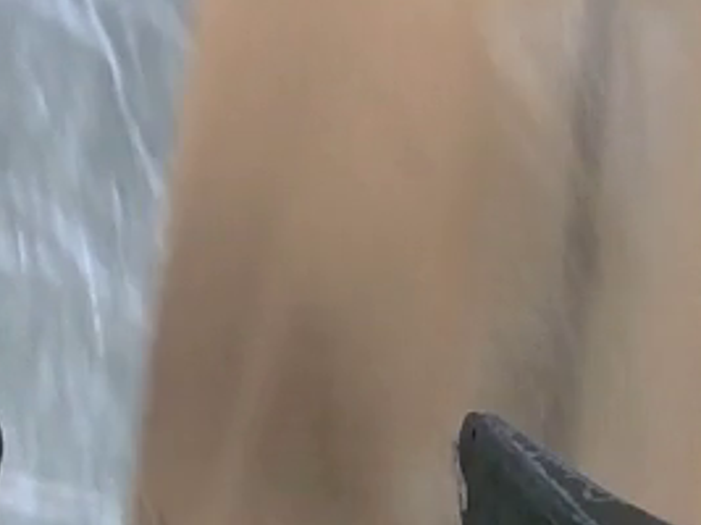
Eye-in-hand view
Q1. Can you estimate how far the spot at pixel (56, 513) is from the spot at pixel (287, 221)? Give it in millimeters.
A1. 228 mm

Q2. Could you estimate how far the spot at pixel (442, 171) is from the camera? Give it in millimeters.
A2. 235 mm

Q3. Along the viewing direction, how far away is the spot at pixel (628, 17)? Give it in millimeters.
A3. 243 mm

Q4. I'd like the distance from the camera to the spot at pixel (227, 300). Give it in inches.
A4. 9.1 in

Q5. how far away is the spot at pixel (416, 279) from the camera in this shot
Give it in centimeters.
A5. 23.1 cm

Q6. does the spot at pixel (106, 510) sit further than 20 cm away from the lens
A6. yes

